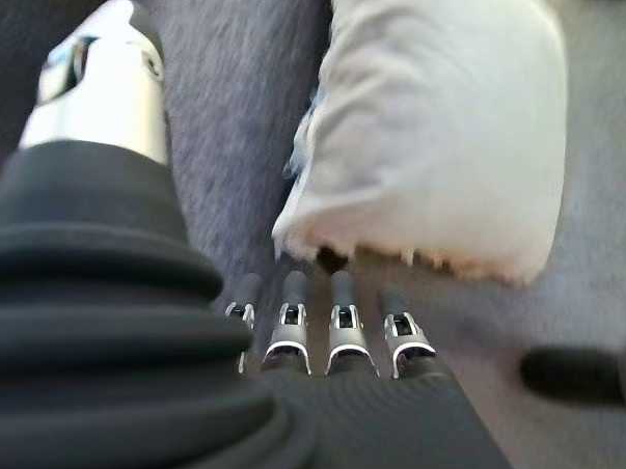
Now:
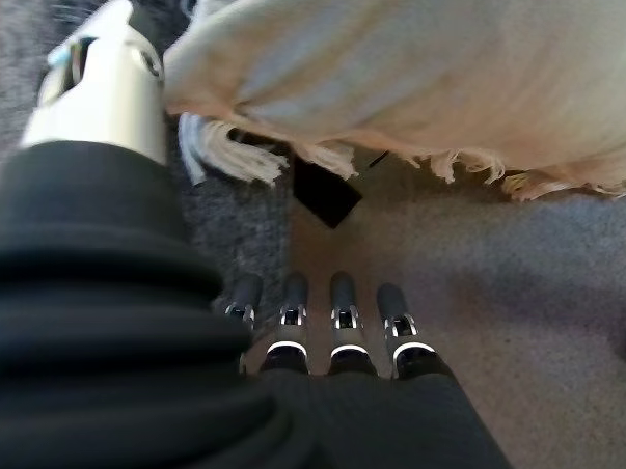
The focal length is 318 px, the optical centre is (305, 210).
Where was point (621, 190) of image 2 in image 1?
[518, 281]
